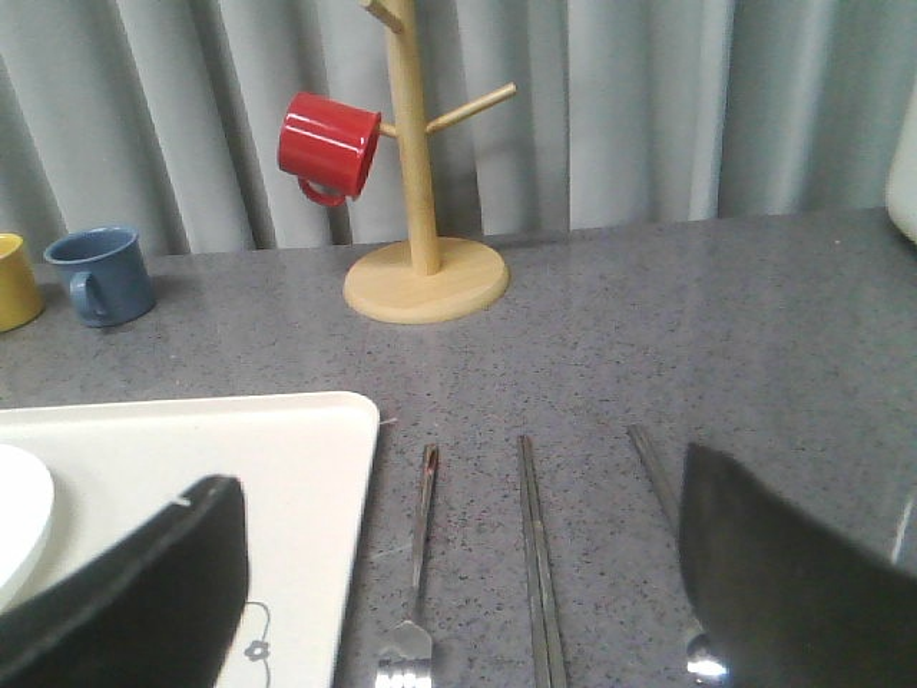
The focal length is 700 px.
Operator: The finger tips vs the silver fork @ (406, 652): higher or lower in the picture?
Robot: Higher
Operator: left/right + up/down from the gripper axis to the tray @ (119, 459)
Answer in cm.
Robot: 22.1 cm to the left, then 17.0 cm down
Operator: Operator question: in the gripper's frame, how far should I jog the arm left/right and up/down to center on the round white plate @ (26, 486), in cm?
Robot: 26.1 cm to the left, then 16.7 cm down
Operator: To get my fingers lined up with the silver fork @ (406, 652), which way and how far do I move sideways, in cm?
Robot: 2.6 cm to the left
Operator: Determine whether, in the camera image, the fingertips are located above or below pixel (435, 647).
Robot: Above
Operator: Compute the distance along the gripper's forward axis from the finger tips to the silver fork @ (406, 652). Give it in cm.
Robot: 15.6 cm
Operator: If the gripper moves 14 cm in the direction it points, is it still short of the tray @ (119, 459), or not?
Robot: Yep
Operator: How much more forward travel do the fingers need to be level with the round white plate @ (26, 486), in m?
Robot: 0.265 m
